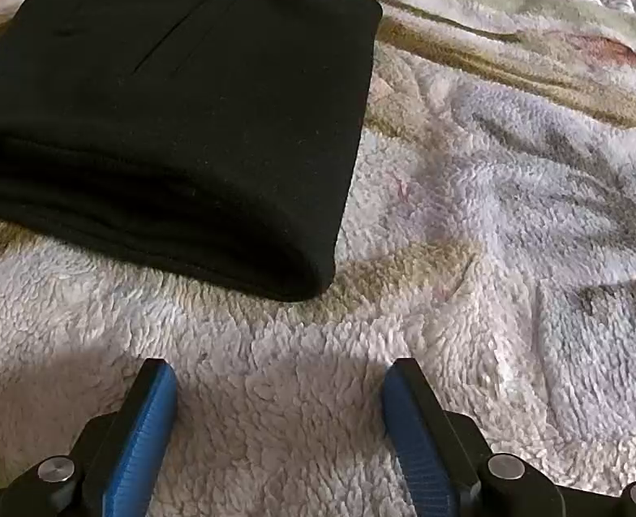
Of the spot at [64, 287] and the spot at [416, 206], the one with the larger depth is the spot at [416, 206].
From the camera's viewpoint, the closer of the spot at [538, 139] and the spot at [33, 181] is the spot at [33, 181].
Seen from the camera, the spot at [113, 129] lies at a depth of 13.4 cm.
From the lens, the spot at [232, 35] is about 18.3 cm away.
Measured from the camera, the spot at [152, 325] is 12.9 cm away.
